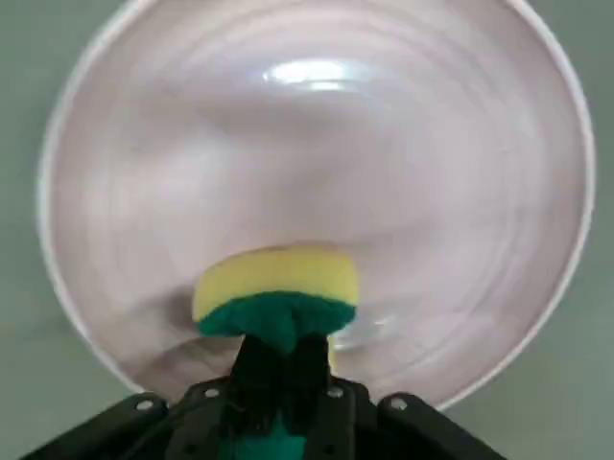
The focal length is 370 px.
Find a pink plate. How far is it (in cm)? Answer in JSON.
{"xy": [316, 163], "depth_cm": 14.5}
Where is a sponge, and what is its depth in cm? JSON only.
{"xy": [276, 292], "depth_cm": 14.7}
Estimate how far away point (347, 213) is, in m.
0.15
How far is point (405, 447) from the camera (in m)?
0.09
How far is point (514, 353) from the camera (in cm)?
16.1
